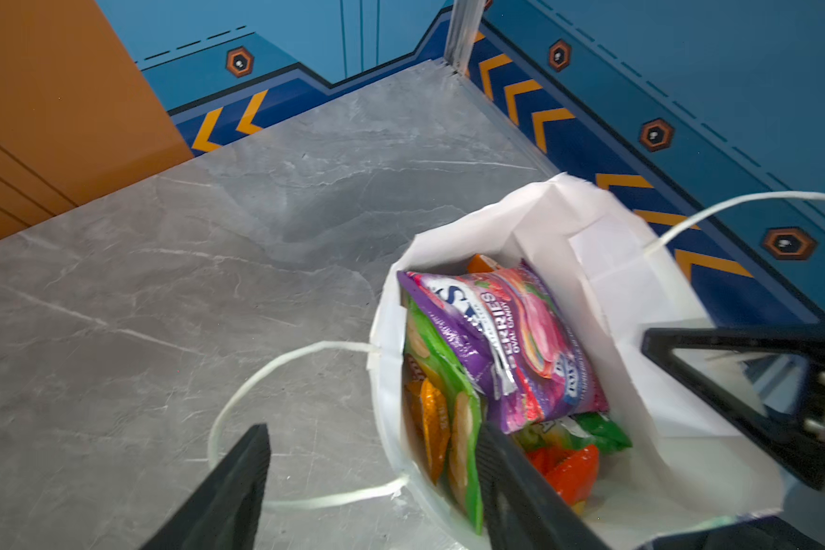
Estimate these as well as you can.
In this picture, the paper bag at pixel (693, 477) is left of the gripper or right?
Right

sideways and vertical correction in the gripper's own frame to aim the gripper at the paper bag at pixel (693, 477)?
Right: 187 mm; down: 101 mm

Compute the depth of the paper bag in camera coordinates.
185 mm

